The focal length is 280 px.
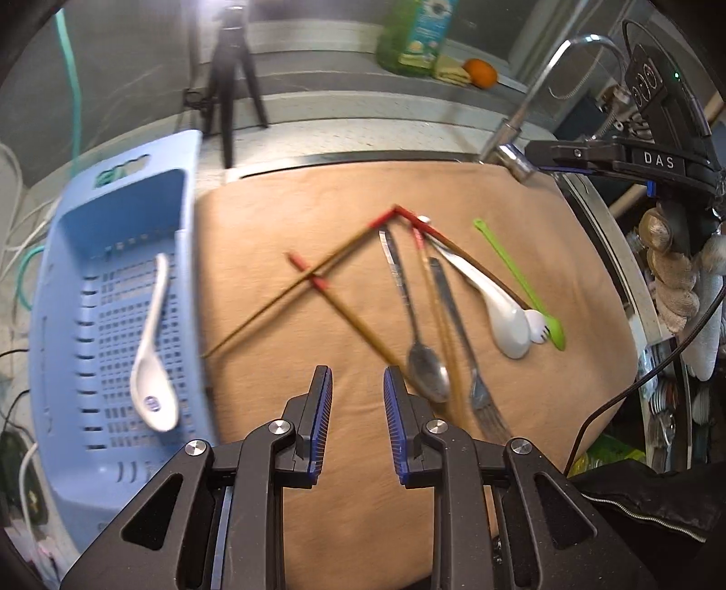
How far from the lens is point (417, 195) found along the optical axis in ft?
0.935

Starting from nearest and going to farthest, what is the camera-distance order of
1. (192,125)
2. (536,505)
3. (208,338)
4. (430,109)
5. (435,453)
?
(536,505) < (435,453) < (208,338) < (192,125) < (430,109)

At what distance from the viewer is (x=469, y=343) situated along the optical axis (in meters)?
0.231

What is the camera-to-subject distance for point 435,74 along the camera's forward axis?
13.86 inches

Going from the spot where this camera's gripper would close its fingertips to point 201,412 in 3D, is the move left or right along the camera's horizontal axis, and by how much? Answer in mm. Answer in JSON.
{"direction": "left", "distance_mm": 88}

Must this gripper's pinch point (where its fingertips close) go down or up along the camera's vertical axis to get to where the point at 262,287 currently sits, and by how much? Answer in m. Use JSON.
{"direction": "up", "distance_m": 0.046}

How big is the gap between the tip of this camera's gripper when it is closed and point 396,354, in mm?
90

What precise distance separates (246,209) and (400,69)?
345 millimetres

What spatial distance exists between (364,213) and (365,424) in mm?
188

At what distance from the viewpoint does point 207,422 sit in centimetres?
12.9

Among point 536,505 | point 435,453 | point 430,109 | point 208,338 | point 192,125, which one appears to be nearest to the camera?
point 536,505

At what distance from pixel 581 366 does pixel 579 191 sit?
0.510 meters

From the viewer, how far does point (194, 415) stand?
12.9 centimetres

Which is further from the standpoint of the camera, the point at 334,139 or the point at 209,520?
the point at 334,139

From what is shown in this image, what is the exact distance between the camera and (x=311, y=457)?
0.071 metres

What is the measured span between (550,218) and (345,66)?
0.393 meters

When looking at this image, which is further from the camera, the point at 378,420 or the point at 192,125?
the point at 192,125

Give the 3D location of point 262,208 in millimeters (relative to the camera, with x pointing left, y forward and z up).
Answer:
(90, 239, 87)

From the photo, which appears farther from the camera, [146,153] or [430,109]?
[430,109]

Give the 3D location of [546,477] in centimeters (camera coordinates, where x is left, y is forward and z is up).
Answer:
(-4.8, 4.9, -4.5)

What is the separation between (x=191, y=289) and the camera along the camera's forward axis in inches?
6.14

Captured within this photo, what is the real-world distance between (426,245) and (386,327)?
0.314ft

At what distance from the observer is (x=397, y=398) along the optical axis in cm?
9.6

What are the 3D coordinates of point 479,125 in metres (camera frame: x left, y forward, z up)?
(-0.254, 0.465, 0.372)

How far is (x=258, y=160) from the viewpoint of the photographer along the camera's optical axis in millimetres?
315

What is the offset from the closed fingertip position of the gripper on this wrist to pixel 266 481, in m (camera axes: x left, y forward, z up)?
(0.022, -0.075, -0.009)

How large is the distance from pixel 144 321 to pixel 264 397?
144 millimetres
